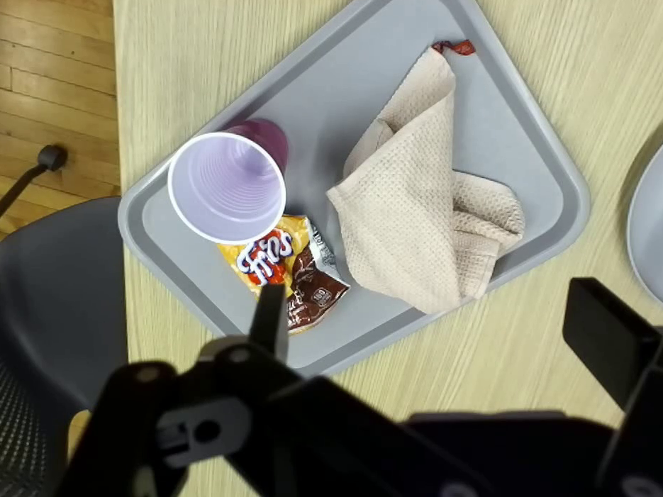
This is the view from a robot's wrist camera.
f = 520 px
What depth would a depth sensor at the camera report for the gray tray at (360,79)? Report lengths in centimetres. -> I'd say 46.6 cm.
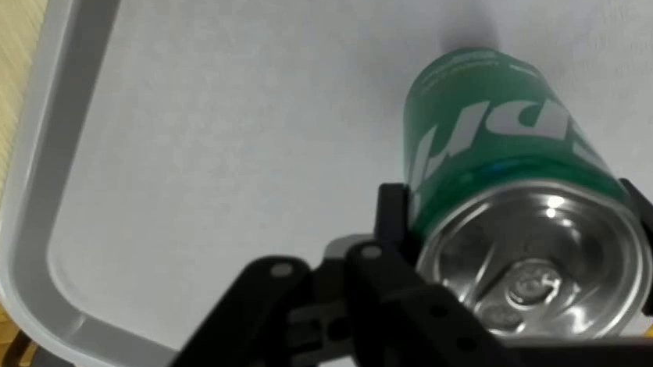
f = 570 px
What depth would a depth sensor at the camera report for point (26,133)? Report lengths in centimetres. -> I'd say 26.9 cm.
